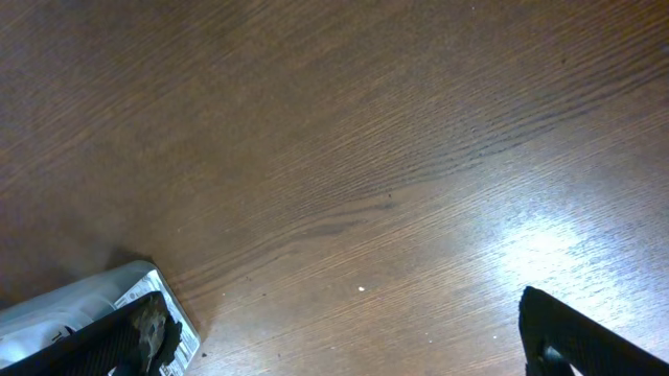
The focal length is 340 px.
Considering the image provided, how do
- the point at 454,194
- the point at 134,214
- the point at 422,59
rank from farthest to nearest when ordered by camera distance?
the point at 134,214
the point at 454,194
the point at 422,59

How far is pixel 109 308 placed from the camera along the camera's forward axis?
0.258 metres

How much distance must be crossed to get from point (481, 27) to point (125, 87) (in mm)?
282

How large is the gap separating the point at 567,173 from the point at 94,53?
391 mm

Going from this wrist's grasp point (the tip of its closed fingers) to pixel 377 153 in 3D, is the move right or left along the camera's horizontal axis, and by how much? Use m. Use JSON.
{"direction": "right", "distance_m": 0.038}

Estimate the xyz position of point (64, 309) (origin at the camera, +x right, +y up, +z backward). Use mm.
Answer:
(-196, -90, -247)

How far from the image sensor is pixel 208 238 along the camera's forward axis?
31.0 centimetres

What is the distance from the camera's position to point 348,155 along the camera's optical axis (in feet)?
0.909

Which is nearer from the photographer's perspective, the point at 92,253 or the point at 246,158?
the point at 246,158

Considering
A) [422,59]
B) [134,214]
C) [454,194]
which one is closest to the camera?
[422,59]

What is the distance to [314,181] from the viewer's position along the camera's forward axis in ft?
0.938

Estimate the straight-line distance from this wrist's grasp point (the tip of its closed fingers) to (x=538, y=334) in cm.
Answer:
5.2

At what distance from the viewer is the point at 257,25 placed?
255mm

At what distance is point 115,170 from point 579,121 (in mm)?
384

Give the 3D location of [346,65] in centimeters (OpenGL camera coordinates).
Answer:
(1.1, 9.3, -25.8)

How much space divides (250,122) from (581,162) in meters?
0.265

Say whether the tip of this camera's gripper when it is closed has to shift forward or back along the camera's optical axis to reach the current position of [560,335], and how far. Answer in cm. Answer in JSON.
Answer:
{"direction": "back", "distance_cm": 2.2}

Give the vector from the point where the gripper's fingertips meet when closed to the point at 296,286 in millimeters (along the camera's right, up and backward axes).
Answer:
(-33, -58, -221)

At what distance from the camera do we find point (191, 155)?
28.9 centimetres

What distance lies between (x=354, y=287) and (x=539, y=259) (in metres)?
0.162

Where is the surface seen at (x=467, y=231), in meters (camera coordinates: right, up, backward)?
(0.115, -0.038, -0.287)

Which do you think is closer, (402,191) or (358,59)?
(358,59)

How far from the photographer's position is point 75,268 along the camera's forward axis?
0.332 meters

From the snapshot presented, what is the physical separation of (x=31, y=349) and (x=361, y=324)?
0.254 m

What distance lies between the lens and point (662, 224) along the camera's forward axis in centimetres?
27.1

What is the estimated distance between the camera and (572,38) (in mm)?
240

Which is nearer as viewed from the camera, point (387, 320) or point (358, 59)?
point (358, 59)
